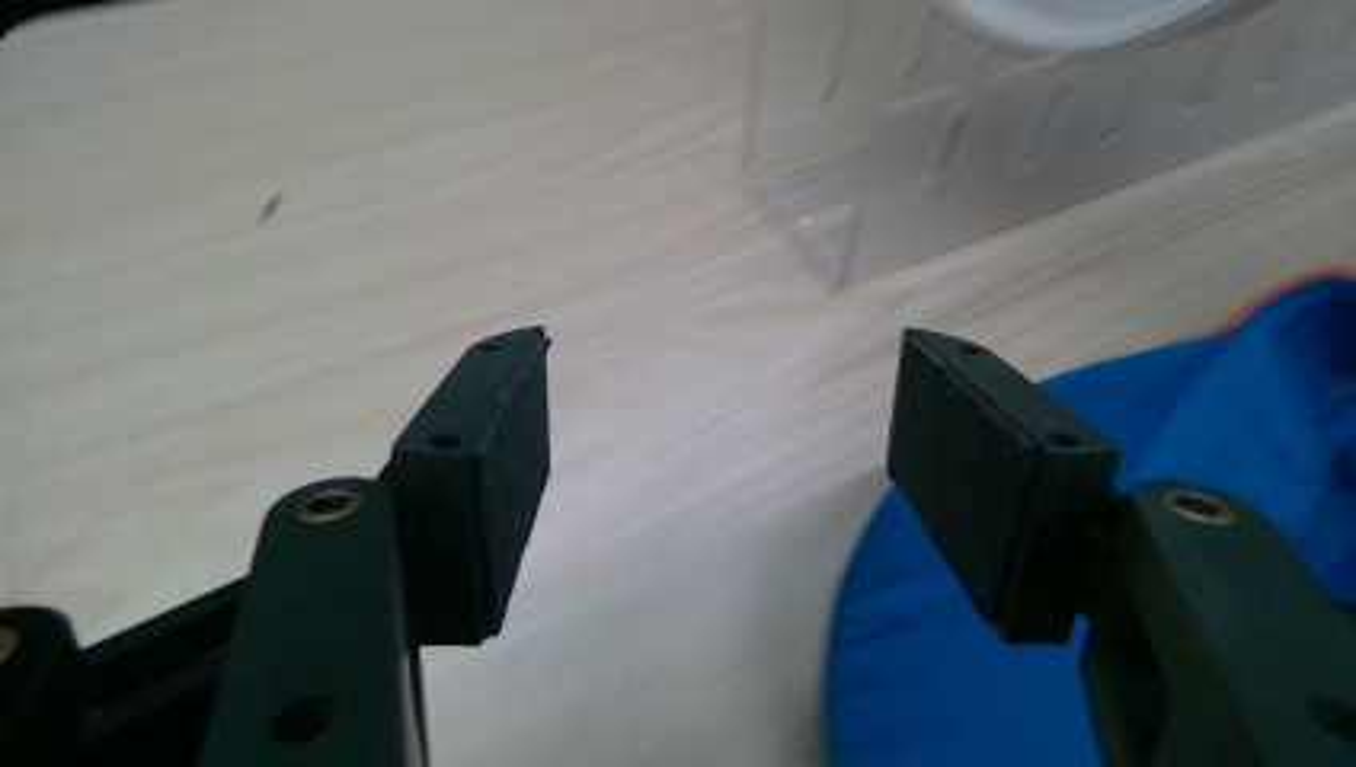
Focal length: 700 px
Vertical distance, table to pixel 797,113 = 24 millimetres.
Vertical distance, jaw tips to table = 78 millimetres.
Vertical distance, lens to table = 169 millimetres.
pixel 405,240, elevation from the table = 0 millimetres.
